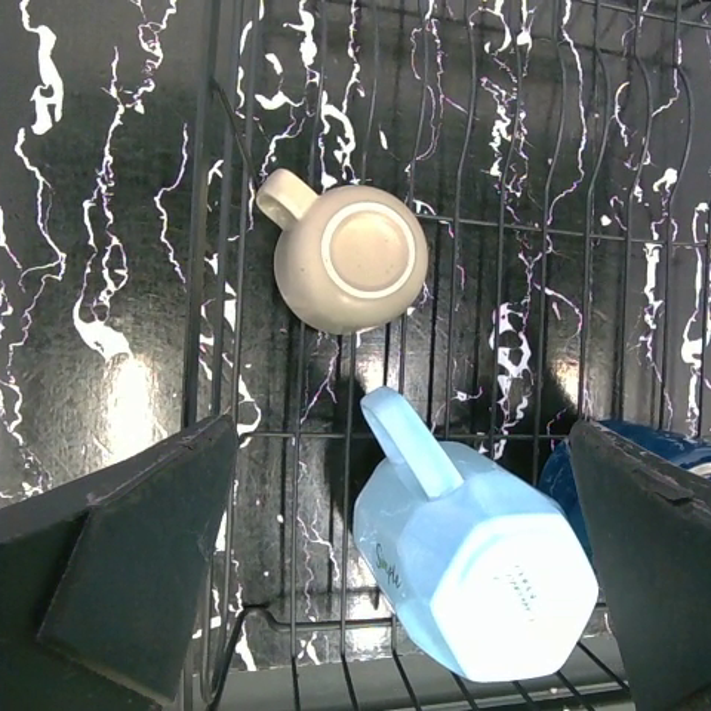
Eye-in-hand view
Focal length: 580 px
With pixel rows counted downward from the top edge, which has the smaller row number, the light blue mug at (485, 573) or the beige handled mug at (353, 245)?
the beige handled mug
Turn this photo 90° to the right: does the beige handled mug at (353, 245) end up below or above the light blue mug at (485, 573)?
above
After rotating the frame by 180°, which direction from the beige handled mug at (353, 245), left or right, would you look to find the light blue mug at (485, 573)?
left
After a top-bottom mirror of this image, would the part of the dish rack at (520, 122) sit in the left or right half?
right
